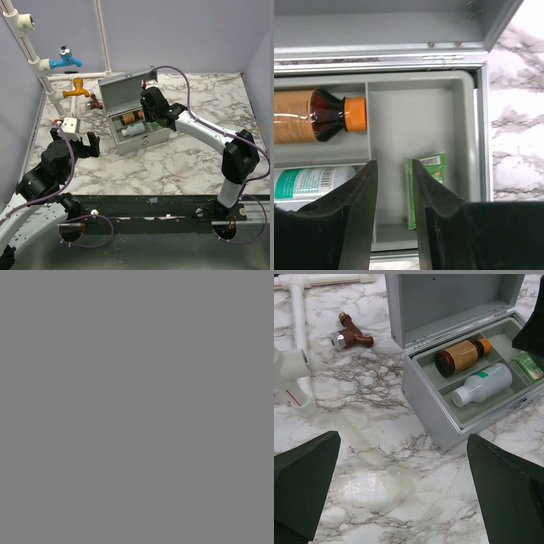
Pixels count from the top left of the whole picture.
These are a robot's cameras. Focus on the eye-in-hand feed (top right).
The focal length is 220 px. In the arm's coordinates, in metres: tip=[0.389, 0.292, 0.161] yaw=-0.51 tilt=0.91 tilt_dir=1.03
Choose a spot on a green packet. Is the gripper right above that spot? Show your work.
Green packet: pixel (436, 169)
Going straight down, the gripper lands at: (394, 159)
Error right in the image ≈ 0.037 m
Error up in the image ≈ -0.008 m
Image right, in the arm's axes = (cos(yaw), sin(yaw)) = (cos(-0.51), sin(-0.51)) = (0.873, -0.488)
Image up, in the arm's axes = (-sin(yaw), cos(yaw)) = (0.488, 0.873)
Move = error right * image right + error up * image up = 0.037 * (0.873, -0.488) + (-0.008) * (0.488, 0.873) = (0.028, -0.025) m
Goal = tip + move = (0.389, 0.292) + (0.028, -0.025) = (0.417, 0.267) m
Distance to move = sqrt(0.028^2 + (-0.025)^2) = 0.038 m
Lined up (within 0.02 m)? 0.038 >= 0.02, so no
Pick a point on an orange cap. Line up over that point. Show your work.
Orange cap: pixel (355, 114)
Going straight down, the gripper lands at: (394, 159)
Error right in the image ≈ -0.030 m
Error up in the image ≈ 0.038 m
Image right, in the arm's axes = (cos(yaw), sin(yaw)) = (cos(-0.51), sin(-0.51)) = (0.873, -0.488)
Image up, in the arm's axes = (-sin(yaw), cos(yaw)) = (0.488, 0.873)
Move = error right * image right + error up * image up = -0.030 * (0.873, -0.488) + 0.038 * (0.488, 0.873) = (-0.008, 0.048) m
Goal = tip + move = (0.389, 0.292) + (-0.008, 0.048) = (0.381, 0.340) m
Distance to move = sqrt((-0.008)^2 + 0.048^2) = 0.049 m
Lined up before the move (within 0.02 m)? 0.049 >= 0.02, so no
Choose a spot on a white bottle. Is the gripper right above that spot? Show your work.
White bottle: pixel (295, 183)
Going straight down, the gripper lands at: (394, 159)
Error right in the image ≈ -0.075 m
Error up in the image ≈ -0.015 m
Image right, in the arm's axes = (cos(yaw), sin(yaw)) = (cos(-0.51), sin(-0.51)) = (0.873, -0.488)
Image up, in the arm's axes = (-sin(yaw), cos(yaw)) = (0.488, 0.873)
Move = error right * image right + error up * image up = -0.075 * (0.873, -0.488) + (-0.015) * (0.488, 0.873) = (-0.073, 0.024) m
Goal = tip + move = (0.389, 0.292) + (-0.073, 0.024) = (0.316, 0.316) m
Distance to move = sqrt((-0.073)^2 + 0.024^2) = 0.077 m
Lined up (within 0.02 m)? 0.077 >= 0.02, so no
